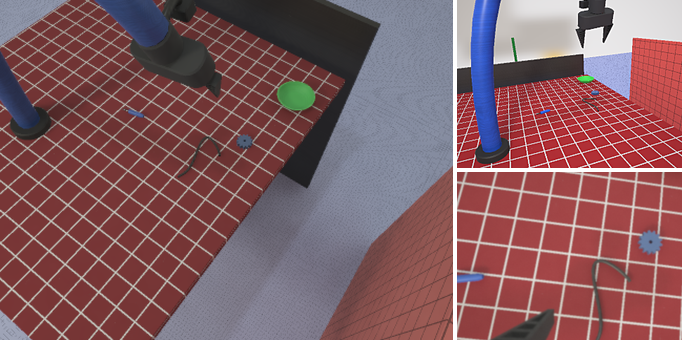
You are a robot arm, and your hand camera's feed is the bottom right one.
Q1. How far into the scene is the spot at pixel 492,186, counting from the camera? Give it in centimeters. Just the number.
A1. 42

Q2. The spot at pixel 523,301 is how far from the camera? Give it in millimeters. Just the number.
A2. 383

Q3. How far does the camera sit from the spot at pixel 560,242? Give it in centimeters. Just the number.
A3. 39

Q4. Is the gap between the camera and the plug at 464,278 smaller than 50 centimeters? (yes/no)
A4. Yes.

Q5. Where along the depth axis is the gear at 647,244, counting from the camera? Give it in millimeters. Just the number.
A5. 365

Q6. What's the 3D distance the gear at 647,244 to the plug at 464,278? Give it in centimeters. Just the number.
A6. 28

